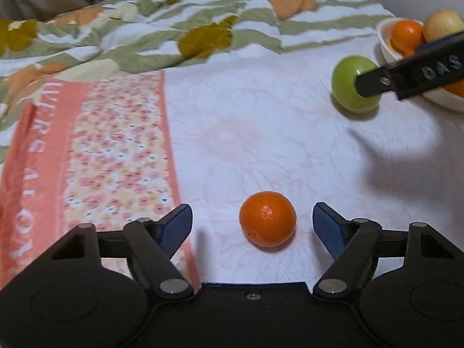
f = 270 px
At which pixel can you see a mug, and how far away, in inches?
I can't tell, because I don't see any mug.

